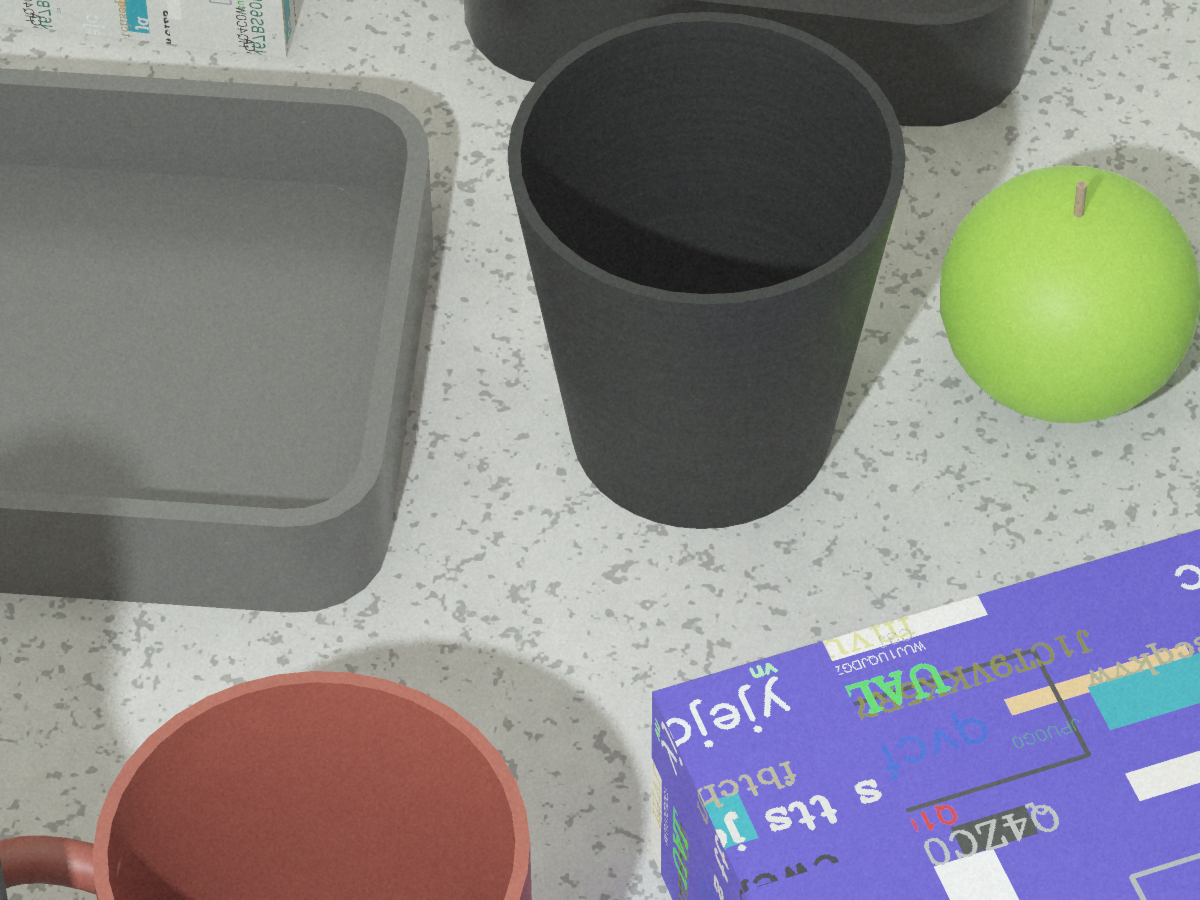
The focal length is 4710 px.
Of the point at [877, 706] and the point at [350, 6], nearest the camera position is the point at [877, 706].
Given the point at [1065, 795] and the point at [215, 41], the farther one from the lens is the point at [215, 41].
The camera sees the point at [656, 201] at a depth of 1140 millimetres.
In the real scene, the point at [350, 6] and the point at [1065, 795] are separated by 348 millimetres, point to point.
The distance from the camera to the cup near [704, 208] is 1144 millimetres.
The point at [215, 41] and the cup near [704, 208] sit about 162 millimetres from each other.
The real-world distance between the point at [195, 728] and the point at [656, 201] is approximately 220 millimetres.
